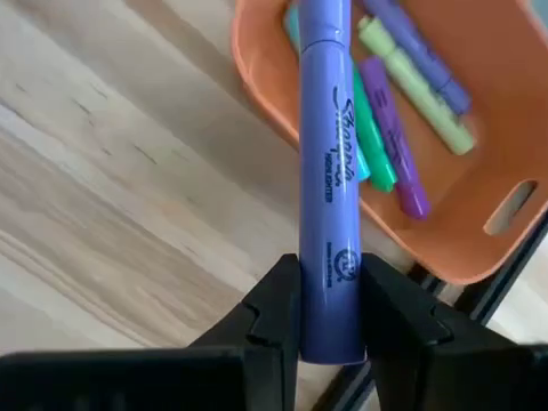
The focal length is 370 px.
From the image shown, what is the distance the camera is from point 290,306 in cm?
7.4

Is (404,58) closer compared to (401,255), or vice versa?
(404,58)

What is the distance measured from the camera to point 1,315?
230 millimetres

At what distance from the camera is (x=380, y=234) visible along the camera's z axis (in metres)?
0.28

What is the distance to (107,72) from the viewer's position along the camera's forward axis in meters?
0.23

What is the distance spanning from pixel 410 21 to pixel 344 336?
0.783 feet

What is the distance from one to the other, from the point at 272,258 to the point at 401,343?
0.20m

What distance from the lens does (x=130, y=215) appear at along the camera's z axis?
240 millimetres

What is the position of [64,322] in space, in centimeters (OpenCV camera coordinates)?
(-13.0, 7.3, 23.8)

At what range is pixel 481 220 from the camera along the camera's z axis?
24.9 centimetres

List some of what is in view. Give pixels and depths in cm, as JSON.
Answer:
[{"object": "purple marker", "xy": [323, 171], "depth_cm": 9.8}, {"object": "orange bin", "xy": [517, 109], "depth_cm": 24.8}]

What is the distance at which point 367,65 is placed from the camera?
0.801 feet

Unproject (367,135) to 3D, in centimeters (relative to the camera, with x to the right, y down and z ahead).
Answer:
(6.4, -4.8, 24.8)

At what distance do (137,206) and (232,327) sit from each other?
0.19m

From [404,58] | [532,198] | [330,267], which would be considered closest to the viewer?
[330,267]

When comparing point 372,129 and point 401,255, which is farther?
point 401,255

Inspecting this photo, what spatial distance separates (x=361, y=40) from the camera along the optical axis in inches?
9.66

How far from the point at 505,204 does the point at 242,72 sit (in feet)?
0.66
